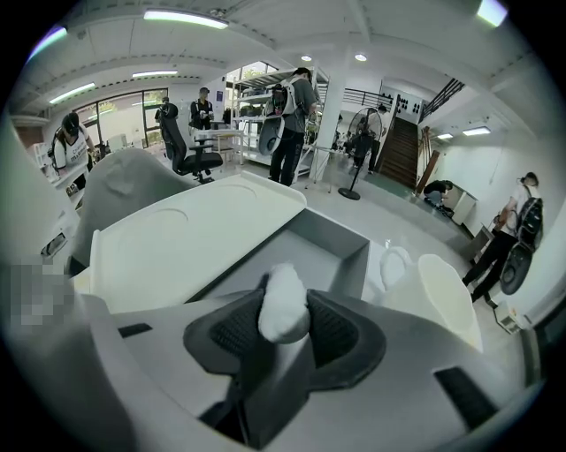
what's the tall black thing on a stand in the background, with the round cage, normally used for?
blowing air to cool people

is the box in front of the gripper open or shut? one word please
open

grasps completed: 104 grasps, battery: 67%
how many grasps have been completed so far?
104 grasps

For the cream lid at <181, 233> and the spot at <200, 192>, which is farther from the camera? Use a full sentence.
Of the cream lid at <181, 233> and the spot at <200, 192>, the one with the larger depth is the spot at <200, 192>.

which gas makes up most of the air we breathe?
nitrogen

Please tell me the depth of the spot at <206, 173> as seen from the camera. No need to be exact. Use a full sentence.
The spot at <206, 173> is at a depth of 60 inches.

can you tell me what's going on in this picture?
a gripper is holding a small pale object near an open box and a cream cup, with several people around a bright white room behind.

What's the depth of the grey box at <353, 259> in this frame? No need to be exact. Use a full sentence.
From the lens, the grey box at <353, 259> is about 7 inches away.

